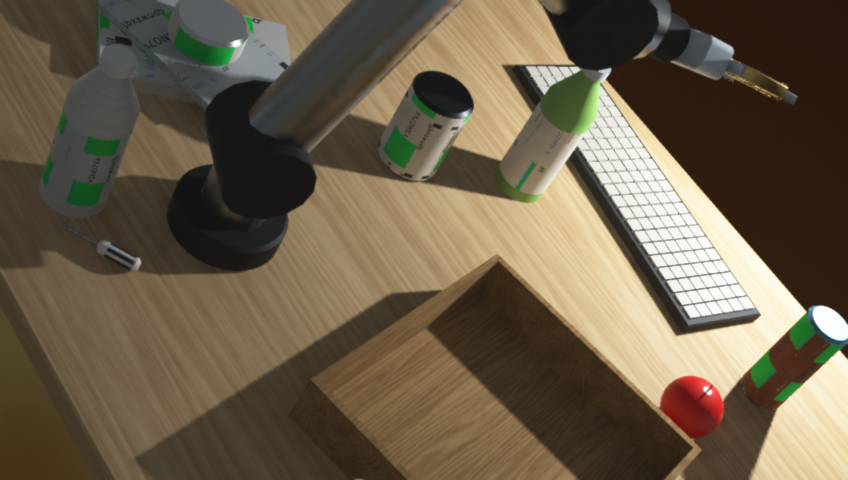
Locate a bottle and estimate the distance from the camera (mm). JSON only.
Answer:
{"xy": [550, 135], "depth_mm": 1434}

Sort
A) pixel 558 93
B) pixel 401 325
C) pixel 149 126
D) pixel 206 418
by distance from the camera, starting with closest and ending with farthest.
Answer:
pixel 206 418 → pixel 401 325 → pixel 149 126 → pixel 558 93

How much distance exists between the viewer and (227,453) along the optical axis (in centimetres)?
110.2

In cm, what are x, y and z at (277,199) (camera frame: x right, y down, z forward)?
(-13.7, -3.8, 118.8)

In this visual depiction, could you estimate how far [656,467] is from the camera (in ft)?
4.272

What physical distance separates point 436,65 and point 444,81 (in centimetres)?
21.5

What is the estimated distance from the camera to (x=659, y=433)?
4.211 ft

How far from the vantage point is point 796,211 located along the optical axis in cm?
355.7

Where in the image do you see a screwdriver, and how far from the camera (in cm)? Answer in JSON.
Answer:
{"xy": [111, 251], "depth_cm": 117.7}

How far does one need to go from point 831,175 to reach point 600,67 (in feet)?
9.192

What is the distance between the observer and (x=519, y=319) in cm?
134.0

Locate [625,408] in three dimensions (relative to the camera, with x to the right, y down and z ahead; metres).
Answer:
(0.206, 0.172, 1.298)

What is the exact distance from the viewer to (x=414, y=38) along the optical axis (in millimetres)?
1096

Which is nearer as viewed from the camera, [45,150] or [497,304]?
[45,150]

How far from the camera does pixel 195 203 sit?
4.042 ft

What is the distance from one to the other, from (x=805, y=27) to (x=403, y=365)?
348.7 centimetres

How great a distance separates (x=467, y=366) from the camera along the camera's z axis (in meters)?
1.286

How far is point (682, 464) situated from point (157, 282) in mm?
537

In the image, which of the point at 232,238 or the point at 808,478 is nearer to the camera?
the point at 232,238
